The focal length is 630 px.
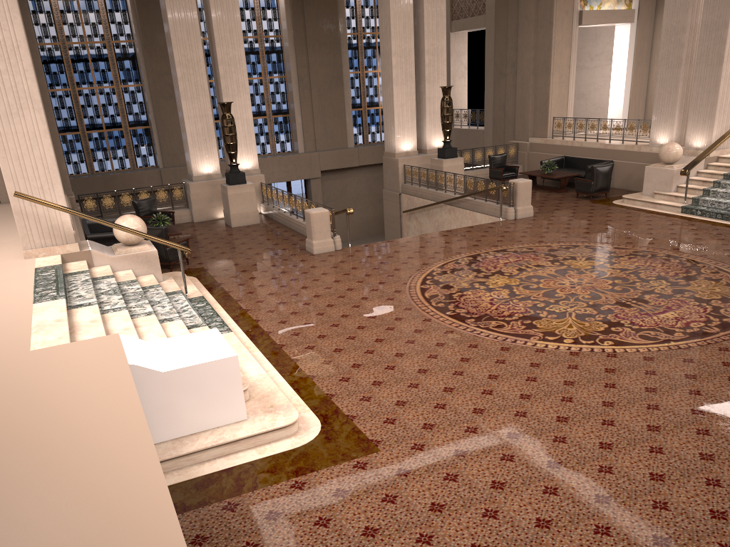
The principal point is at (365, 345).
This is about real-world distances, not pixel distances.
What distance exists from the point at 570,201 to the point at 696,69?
12.6ft

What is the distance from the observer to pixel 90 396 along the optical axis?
4.73 m

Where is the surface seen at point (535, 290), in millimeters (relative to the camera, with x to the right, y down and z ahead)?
(2543, -817, 9394)

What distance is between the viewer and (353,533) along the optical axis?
4575 millimetres

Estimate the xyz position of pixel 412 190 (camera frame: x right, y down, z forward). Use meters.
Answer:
(1.33, -4.35, 17.59)

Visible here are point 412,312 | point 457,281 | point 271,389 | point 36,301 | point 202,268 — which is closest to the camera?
point 271,389

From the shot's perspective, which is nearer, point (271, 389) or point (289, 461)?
point (289, 461)

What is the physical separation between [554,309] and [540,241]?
385 cm

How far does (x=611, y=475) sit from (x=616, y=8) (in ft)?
64.3

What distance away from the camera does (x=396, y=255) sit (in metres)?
11.8

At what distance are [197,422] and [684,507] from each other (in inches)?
160

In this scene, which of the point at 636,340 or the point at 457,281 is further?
the point at 457,281

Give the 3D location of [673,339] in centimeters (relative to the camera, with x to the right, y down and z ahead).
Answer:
(366, -7, 745)

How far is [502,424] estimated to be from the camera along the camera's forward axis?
5878mm

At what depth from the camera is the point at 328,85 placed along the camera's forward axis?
2322cm

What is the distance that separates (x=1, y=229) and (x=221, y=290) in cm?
443

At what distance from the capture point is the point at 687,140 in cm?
1479

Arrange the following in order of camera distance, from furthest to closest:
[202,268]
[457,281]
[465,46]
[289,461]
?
[465,46]
[202,268]
[457,281]
[289,461]

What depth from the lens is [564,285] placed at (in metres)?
9.56

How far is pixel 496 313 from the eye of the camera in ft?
28.3

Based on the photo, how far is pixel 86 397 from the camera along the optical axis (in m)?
4.73

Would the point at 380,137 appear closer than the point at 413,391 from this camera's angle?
No

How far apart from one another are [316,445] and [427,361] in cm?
207
